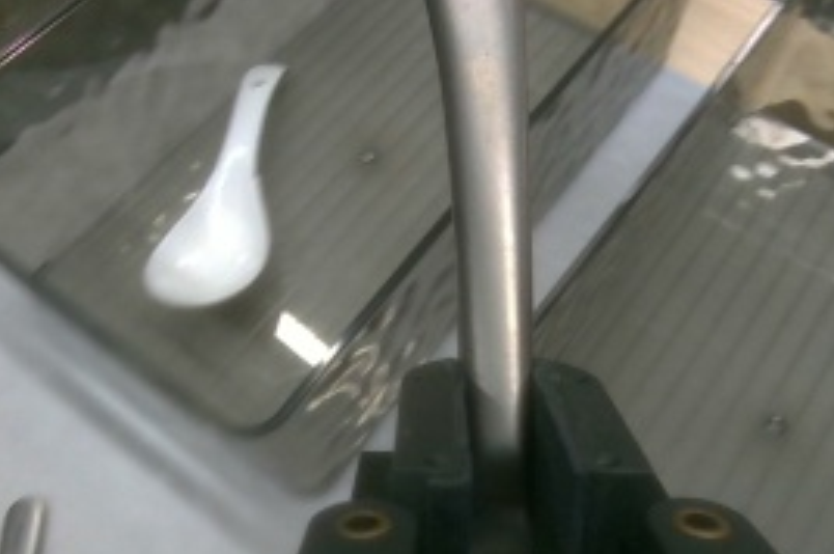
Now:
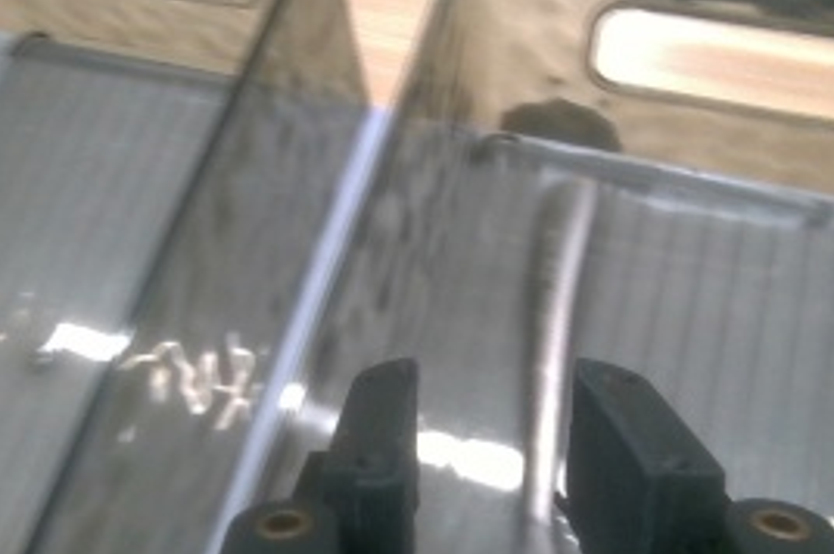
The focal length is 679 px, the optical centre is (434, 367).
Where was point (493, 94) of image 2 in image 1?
[770, 81]
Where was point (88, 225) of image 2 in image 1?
[427, 77]
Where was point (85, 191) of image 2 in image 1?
[430, 53]
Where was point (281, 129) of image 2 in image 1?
[638, 38]
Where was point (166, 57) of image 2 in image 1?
out of view
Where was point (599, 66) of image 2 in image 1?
out of view
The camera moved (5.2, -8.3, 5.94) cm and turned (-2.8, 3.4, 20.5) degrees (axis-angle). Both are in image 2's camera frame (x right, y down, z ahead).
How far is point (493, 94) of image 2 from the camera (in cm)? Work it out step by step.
In image 1: (770, 81)
Lens distortion: small
Without the rotation = (770, 81) rotated by (2.8, -3.4, -20.5) degrees = (604, -45)
Shift in y = -45 - 94 = -139 px
Pixels from centre = -45 - 367 = -412 px
Depth = (focal length · move down - pixels from centre · move ahead) / shift = (679 · (-8.3) - (-412) · 5.94) / (-139) = (-5635.7 - (-2447.28)) / (-139) = -3188.42 / (-139) = 22.9 cm
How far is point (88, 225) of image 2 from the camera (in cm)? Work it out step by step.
In image 1: (427, 77)
Lens distortion: small
Without the rotation = (427, 77) rotated by (2.8, -3.4, -20.5) degrees = (277, 64)
Shift in x = 277 - 88 = 189 px
Pixels from centre = 277 - 434 = -157 px
Depth = (focal length · move right - pixels from centre · move ahead) / shift = (679 · 5.2 - (-157) · 5.94) / 189 = (3530.8 - (-932.58)) / 189 = 4463.38 / 189 = 23.6 cm
